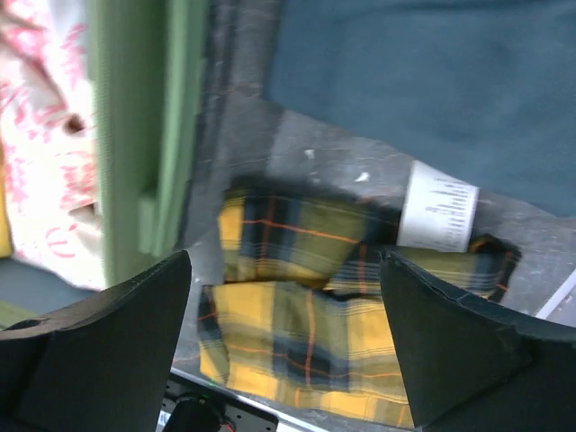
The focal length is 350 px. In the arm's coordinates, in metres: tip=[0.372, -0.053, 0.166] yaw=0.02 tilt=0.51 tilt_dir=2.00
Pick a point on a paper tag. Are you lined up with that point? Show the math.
Paper tag: pixel (436, 220)
Going straight down, the gripper lands at: (325, 160)
Gap right in the image ≈ 0.089 m
Gap up in the image ≈ -0.035 m
Image right, in the arm's axes = (cos(yaw), sin(yaw)) = (cos(0.02), sin(0.02)) = (1.000, 0.020)
Image up, in the arm's axes = (-sin(yaw), cos(yaw)) = (-0.020, 1.000)
Move = gap right · image right + gap up · image up = 0.089 · (1.000, 0.020) + (-0.035) · (-0.020, 1.000) = (0.090, -0.033) m
Target = tip + move = (0.372, -0.053) + (0.090, -0.033) = (0.462, -0.086) m
Distance to move = √(0.090² + (-0.033)²) = 0.096 m
Lined up (within 0.02 m)? 0.096 ≥ 0.02, so no
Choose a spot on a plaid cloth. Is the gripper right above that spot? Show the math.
Plaid cloth: pixel (294, 330)
Going straight down, the gripper lands at: (325, 160)
Gap right in the image ≈ -0.014 m
Gap up in the image ≈ -0.142 m
Image right, in the arm's axes = (cos(yaw), sin(yaw)) = (cos(0.02), sin(0.02)) = (1.000, 0.020)
Image up, in the arm's axes = (-sin(yaw), cos(yaw)) = (-0.020, 1.000)
Move = gap right · image right + gap up · image up = -0.014 · (1.000, 0.020) + (-0.142) · (-0.020, 1.000) = (-0.011, -0.142) m
Target = tip + move = (0.372, -0.053) + (-0.011, -0.142) = (0.361, -0.195) m
Distance to move = √((-0.011)² + (-0.142)²) = 0.142 m
Lined up (within 0.02 m)? 0.142 ≥ 0.02, so no
